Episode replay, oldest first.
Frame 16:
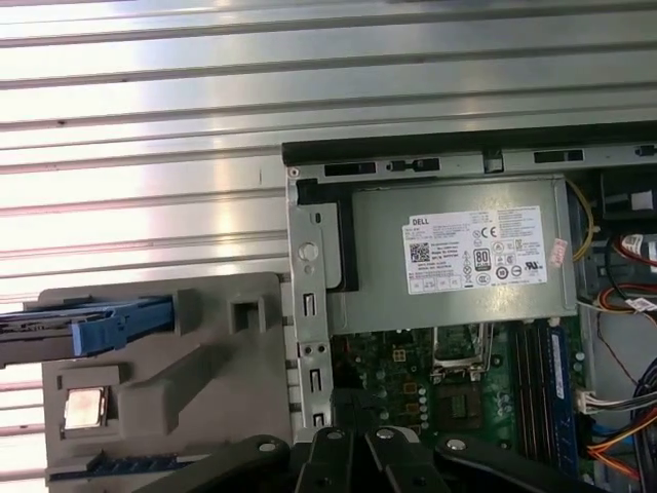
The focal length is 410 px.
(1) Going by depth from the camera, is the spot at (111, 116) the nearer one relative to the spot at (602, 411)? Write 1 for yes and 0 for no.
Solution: 0
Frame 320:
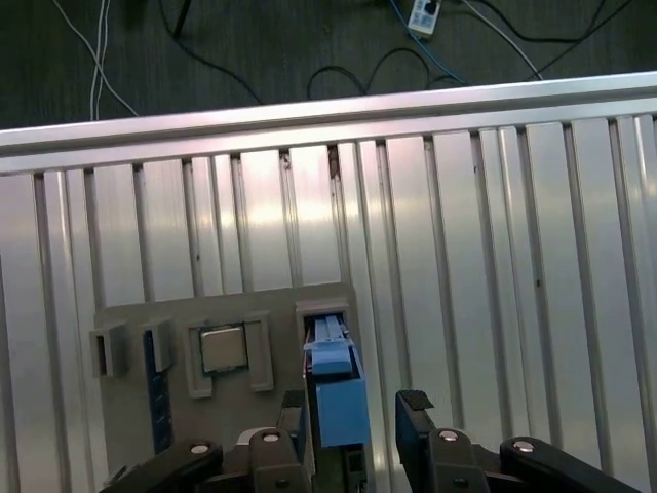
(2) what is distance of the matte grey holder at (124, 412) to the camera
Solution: 316mm
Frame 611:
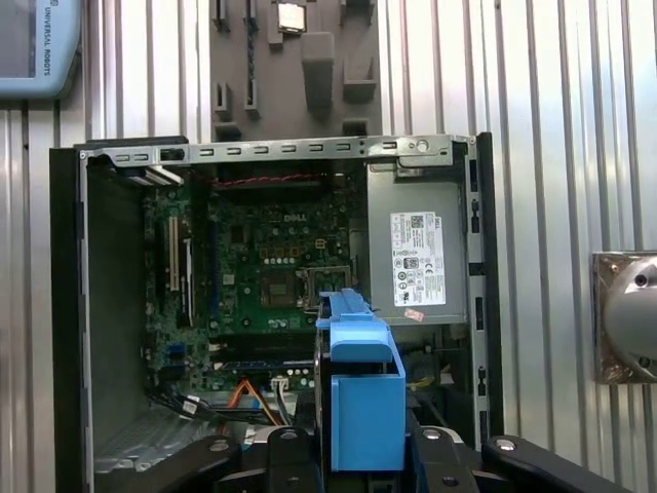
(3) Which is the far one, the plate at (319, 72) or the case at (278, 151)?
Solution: the plate
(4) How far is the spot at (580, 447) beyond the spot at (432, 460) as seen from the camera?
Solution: 394mm
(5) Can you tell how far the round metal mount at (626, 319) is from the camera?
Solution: 459mm
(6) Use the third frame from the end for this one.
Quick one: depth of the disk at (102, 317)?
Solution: 231mm
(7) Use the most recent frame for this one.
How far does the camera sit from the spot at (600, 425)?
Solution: 493mm
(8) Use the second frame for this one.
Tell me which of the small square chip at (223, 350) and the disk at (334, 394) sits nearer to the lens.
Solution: the disk
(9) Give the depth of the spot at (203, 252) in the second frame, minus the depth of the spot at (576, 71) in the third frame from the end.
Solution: -63mm
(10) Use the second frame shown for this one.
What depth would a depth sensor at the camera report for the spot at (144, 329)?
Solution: 295mm
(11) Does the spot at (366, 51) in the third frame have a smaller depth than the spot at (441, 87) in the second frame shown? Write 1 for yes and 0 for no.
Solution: 1
